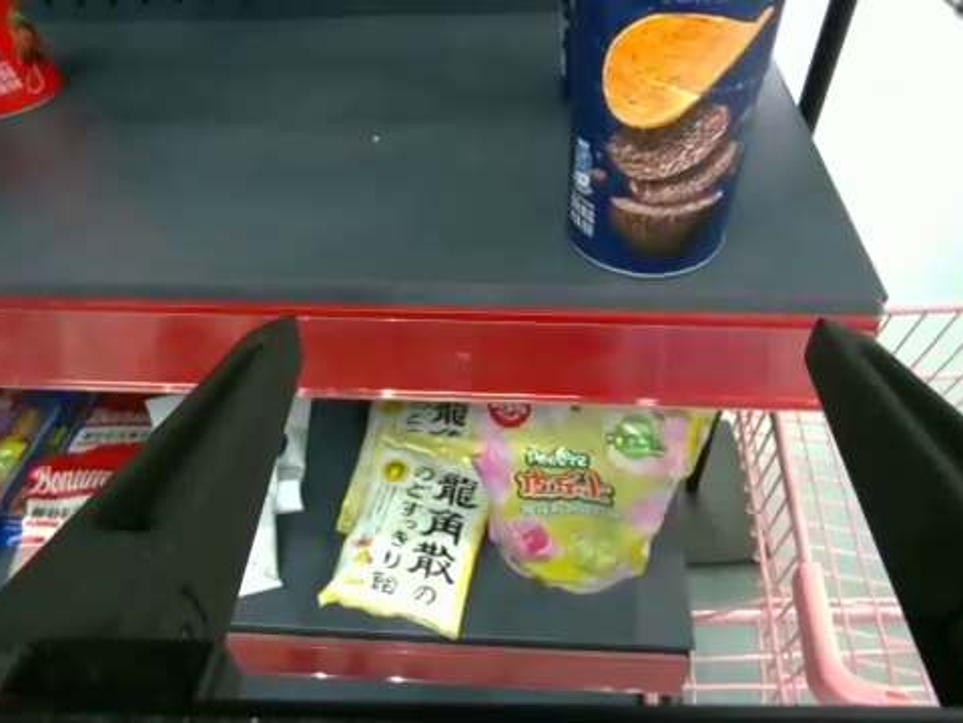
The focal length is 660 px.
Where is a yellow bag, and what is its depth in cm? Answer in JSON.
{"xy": [580, 464], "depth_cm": 50.6}
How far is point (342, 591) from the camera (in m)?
0.59
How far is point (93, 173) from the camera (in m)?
0.34
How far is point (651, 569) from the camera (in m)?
0.61
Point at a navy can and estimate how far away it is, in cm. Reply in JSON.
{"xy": [671, 57], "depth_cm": 19.8}
